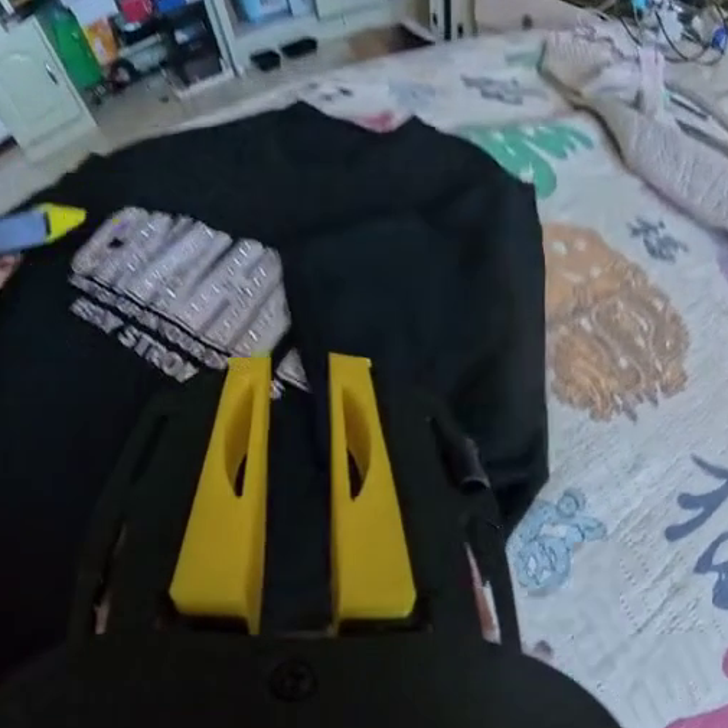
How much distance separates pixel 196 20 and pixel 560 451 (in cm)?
226.9

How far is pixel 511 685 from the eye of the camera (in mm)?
45

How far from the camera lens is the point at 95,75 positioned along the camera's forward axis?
1.587 m

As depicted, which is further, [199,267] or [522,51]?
[522,51]

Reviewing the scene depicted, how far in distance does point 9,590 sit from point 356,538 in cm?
35.1

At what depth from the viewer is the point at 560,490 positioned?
0.838 feet

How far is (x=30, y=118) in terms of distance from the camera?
4.560 ft

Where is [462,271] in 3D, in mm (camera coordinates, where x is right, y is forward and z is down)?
(81, 323, -74)

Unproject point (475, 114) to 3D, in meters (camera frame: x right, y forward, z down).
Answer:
(0.163, 0.492, -0.338)

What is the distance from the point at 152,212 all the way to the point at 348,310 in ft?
0.955

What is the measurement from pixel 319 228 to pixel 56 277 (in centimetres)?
31.3

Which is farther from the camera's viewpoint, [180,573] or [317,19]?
[317,19]

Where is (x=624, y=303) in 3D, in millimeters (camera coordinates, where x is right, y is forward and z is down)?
(239, 330, -54)

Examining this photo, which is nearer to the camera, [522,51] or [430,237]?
[430,237]

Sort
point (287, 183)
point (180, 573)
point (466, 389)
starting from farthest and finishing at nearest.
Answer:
point (287, 183) > point (466, 389) > point (180, 573)

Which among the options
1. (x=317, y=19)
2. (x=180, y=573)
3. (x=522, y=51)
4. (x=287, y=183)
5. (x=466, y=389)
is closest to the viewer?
(x=180, y=573)

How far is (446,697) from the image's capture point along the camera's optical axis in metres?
0.043

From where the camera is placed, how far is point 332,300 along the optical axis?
32.1cm

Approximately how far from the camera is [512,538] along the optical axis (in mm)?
242

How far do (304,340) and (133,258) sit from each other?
0.750ft

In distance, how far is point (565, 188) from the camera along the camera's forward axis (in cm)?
41.1

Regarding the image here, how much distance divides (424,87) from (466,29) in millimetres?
1283

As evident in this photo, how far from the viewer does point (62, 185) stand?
1.567 ft
